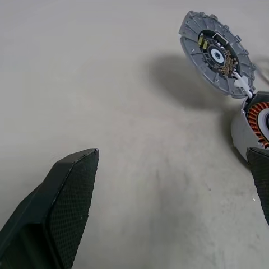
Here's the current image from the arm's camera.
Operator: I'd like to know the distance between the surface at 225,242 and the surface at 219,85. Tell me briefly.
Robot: About 9.3cm.
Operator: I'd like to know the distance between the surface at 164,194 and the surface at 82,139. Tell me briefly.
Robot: About 5.8cm.
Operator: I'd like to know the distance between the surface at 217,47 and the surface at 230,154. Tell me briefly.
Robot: About 8.1cm.
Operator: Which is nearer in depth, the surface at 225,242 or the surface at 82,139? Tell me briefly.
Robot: The surface at 225,242 is the nearer one.
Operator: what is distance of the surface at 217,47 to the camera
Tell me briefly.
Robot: 16.7cm or so.
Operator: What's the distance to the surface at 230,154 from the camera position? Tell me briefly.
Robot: It's 15.1cm away.
